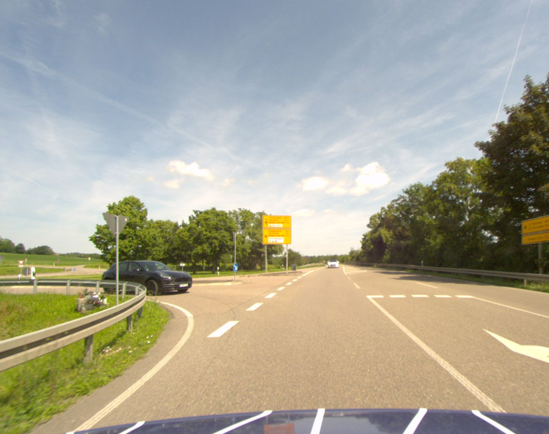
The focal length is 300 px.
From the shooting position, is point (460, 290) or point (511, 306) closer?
point (511, 306)

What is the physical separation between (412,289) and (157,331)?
1084 cm

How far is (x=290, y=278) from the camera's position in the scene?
956 inches

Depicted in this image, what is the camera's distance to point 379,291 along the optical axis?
42.4ft

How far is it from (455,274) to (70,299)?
23244 millimetres

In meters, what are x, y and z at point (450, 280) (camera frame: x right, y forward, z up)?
(12.32, 19.05, -4.32)

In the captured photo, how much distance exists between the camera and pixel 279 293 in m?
13.9

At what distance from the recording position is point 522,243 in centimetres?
1525

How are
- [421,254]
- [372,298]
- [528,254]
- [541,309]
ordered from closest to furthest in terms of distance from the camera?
1. [541,309]
2. [372,298]
3. [528,254]
4. [421,254]

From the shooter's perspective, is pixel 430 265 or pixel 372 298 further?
pixel 430 265

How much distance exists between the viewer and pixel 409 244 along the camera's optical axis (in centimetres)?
3994

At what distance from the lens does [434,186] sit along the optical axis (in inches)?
1047

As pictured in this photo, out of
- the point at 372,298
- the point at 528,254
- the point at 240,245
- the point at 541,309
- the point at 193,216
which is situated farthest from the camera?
the point at 193,216

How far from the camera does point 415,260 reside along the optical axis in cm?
3617

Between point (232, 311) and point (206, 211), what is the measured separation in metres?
42.2

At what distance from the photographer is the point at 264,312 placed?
9.13 meters

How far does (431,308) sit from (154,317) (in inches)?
317

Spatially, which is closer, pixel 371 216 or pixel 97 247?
pixel 97 247

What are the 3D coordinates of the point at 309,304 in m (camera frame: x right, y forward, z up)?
(1.25, 10.20, -3.08)

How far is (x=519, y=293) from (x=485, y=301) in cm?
370

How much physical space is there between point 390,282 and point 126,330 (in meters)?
14.8

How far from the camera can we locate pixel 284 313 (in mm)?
8883

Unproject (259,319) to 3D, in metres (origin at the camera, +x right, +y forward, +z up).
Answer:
(-0.38, 8.10, -2.81)
